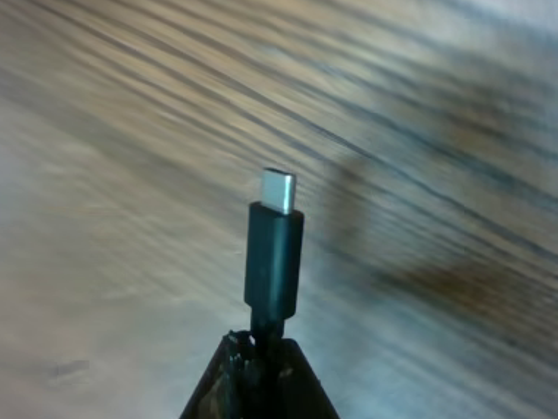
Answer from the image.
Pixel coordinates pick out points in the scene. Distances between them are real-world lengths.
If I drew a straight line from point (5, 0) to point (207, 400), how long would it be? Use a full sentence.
The actual distance between point (5, 0) and point (207, 400) is close to 0.162 m.
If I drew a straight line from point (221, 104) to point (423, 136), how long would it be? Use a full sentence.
The actual distance between point (221, 104) and point (423, 136) is close to 0.056 m.
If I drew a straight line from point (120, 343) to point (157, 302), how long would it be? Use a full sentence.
The actual distance between point (120, 343) and point (157, 302) is close to 0.022 m.
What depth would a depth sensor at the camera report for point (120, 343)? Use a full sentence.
The camera's distance to point (120, 343) comes out to 0.160 m.
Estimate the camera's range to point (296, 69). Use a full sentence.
Looking through the camera, point (296, 69) is about 0.125 m away.
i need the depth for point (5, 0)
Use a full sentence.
From the lens, point (5, 0) is about 0.161 m away.
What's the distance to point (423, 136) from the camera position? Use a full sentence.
Looking through the camera, point (423, 136) is about 0.115 m away.
